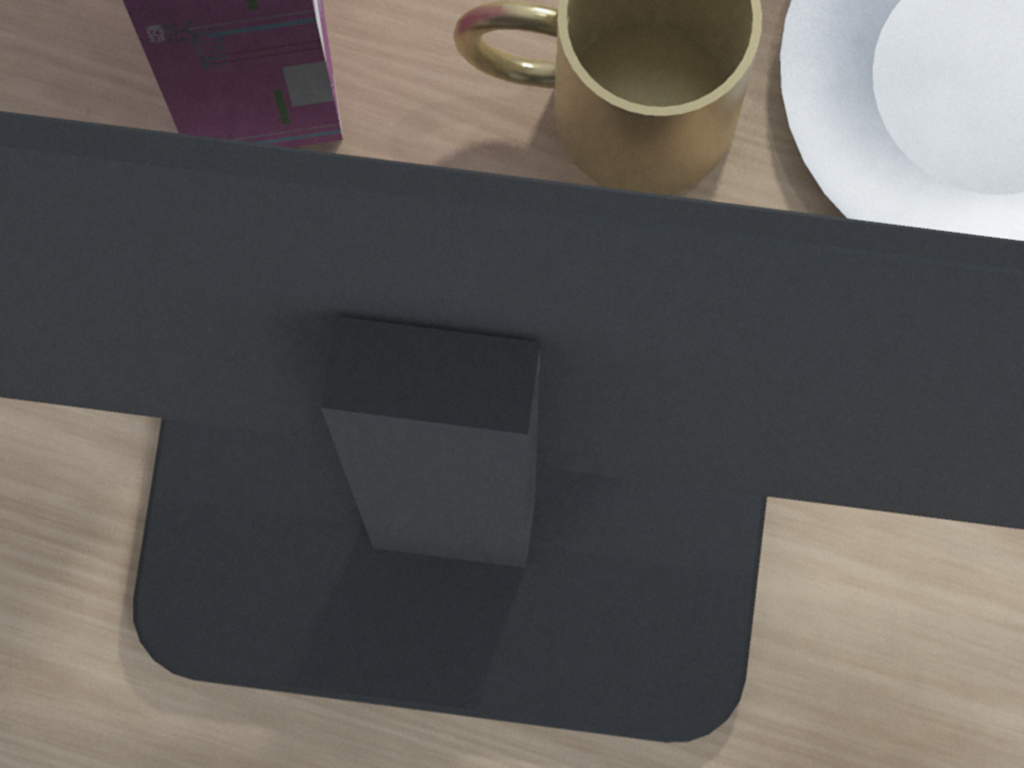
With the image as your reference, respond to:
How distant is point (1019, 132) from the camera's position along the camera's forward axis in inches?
41.12

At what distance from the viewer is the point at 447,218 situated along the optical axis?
0.637 meters

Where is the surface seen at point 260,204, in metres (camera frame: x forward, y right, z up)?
(0.647, -0.058, 0.041)

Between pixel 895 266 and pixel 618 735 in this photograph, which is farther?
pixel 618 735

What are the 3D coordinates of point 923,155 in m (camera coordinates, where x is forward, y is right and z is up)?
(1.043, 0.152, 0.084)

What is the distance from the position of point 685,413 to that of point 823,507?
20.9 cm

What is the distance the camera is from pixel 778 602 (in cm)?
101.5

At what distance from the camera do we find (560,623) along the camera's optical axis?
3.293 feet

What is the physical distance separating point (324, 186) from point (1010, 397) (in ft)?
0.709

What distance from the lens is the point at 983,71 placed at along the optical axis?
1.049 metres

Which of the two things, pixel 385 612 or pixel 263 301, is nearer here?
pixel 263 301

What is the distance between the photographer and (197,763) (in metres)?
1.005

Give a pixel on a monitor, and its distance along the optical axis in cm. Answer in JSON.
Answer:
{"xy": [455, 410], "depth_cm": 74.4}

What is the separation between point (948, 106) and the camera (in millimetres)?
1046

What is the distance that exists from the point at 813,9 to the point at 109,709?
362 mm

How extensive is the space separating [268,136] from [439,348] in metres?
0.302

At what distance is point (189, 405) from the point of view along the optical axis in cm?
92.4

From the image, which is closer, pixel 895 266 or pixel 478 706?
pixel 895 266
